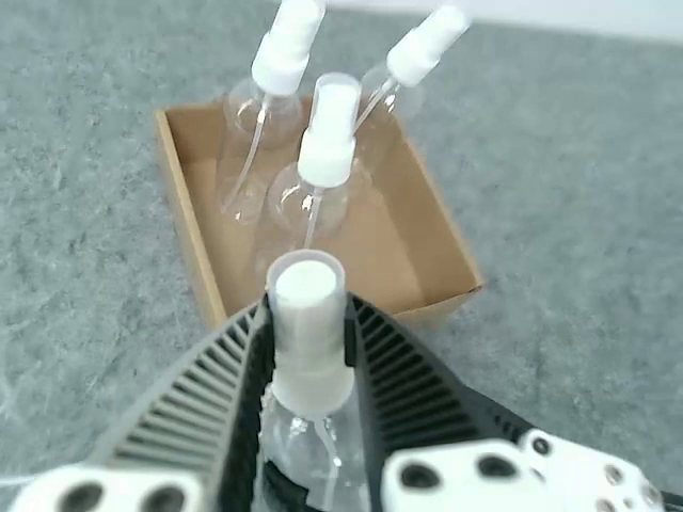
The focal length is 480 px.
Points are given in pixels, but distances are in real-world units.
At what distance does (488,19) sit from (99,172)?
1.358 ft

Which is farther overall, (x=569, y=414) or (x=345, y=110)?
(x=569, y=414)

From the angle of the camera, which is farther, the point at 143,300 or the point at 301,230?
the point at 143,300

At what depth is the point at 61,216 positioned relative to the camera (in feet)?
0.89

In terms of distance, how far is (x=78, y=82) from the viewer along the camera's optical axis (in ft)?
1.04

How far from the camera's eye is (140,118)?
12.51 inches

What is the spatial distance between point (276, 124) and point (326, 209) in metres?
0.06

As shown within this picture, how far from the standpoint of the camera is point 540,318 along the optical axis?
0.33 m

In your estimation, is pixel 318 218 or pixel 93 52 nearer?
pixel 318 218

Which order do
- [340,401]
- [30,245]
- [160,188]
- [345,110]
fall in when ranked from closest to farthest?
[340,401]
[345,110]
[30,245]
[160,188]

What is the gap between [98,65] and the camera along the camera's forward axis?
33.0 centimetres

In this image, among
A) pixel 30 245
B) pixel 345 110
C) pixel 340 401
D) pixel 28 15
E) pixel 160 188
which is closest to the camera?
pixel 340 401

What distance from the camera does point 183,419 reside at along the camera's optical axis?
8.8 cm

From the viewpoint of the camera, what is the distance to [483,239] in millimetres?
353

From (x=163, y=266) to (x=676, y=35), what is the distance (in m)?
0.67

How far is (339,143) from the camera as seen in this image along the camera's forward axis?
7.35 inches

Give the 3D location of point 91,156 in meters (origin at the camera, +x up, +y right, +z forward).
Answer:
(0.062, -0.152, 0.294)

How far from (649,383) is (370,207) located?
22.3cm

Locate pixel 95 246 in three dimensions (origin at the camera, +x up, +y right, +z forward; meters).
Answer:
(0.006, -0.136, 0.267)

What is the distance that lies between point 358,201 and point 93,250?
0.17 meters

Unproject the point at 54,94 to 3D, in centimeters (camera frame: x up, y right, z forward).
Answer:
(10.5, -18.3, 30.9)

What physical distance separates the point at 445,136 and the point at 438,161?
0.03 meters

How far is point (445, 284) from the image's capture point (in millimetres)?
287
